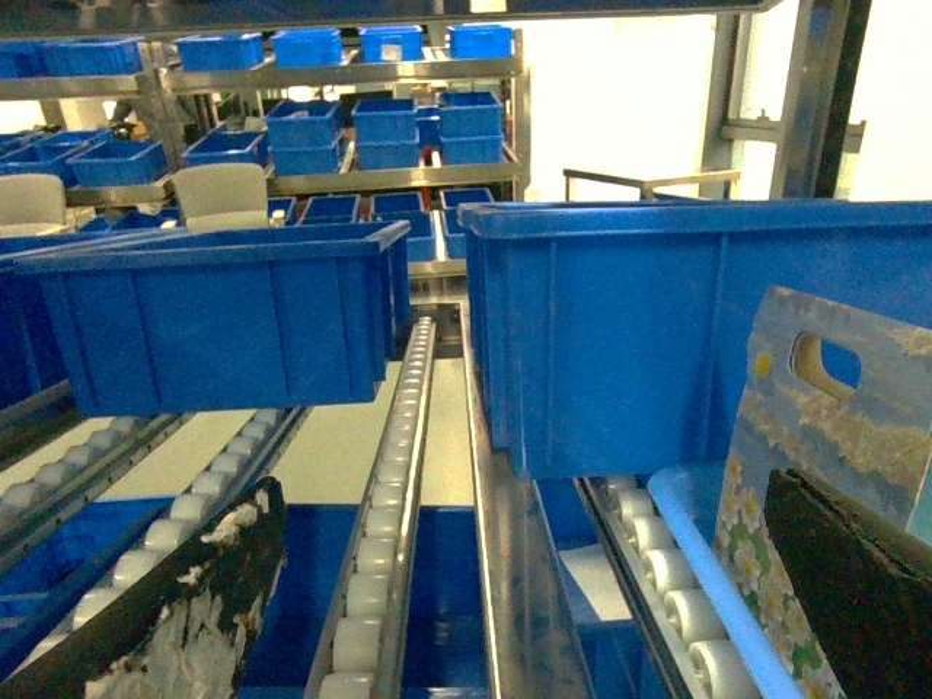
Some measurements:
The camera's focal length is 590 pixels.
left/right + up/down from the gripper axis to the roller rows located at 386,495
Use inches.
left 3.0 in and down 9.4 in
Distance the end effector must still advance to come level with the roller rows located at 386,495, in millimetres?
251 mm
